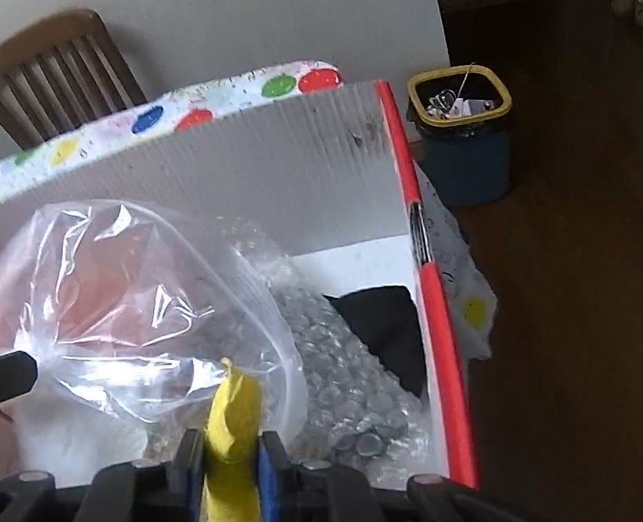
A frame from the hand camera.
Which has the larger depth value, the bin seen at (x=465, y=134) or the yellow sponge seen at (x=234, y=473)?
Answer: The bin
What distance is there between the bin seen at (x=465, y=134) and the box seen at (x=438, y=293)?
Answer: 1.048 meters
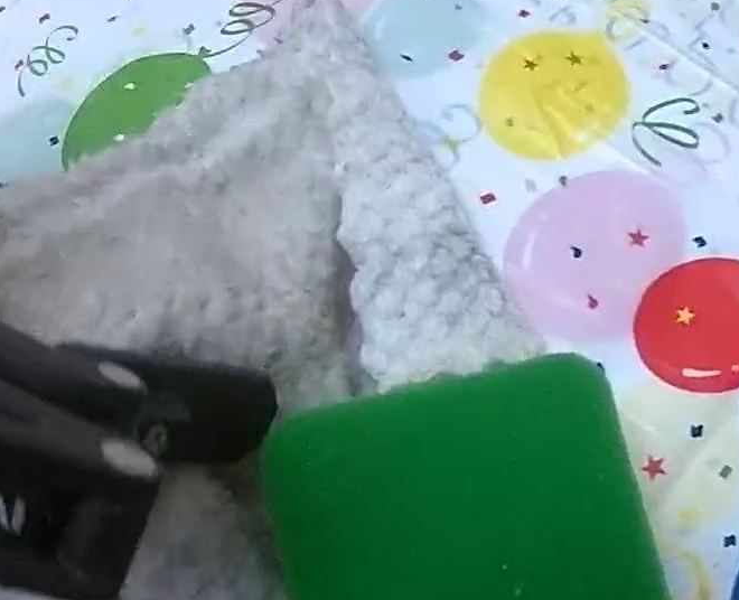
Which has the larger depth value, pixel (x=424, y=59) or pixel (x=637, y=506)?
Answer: Pixel (x=424, y=59)
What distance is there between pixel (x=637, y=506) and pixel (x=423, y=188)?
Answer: 0.094 meters
